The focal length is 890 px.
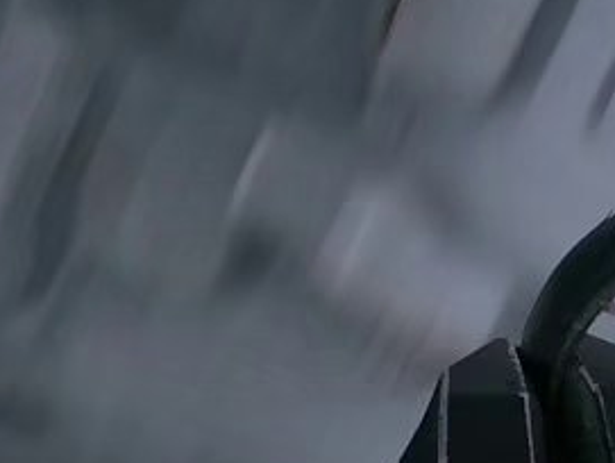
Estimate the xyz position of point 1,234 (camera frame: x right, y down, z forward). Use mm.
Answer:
(-49, 1, 153)

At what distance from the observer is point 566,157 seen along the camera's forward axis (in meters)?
0.147

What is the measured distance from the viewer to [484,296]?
0.495ft

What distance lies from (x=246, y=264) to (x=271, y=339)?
0.046 ft

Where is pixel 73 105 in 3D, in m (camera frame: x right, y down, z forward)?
(-0.036, -0.019, 0.150)

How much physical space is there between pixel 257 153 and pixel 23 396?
0.060 m

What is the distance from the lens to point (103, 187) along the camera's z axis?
156mm

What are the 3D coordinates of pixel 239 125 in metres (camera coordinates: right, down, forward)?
(-0.011, -0.017, 0.153)

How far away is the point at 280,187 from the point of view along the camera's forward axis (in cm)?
15.4

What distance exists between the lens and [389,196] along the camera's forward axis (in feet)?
0.496

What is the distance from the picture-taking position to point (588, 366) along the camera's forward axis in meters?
0.078

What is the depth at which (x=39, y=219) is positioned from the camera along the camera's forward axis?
15.4cm

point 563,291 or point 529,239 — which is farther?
point 529,239

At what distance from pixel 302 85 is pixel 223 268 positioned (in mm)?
34

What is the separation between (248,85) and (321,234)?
0.027 metres

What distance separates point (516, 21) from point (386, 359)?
61mm

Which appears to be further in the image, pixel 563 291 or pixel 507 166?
pixel 507 166

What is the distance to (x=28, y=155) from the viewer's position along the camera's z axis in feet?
0.492

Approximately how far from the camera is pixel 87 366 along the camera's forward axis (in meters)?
0.163

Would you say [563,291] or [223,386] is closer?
[563,291]
